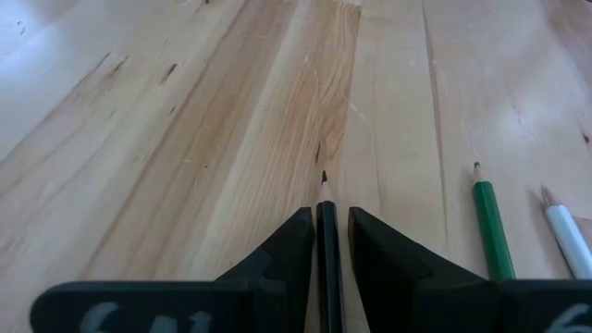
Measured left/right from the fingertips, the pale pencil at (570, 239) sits 70 mm right.
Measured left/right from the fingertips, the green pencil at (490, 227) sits 47 mm right.
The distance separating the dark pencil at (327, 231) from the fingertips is 24 mm.
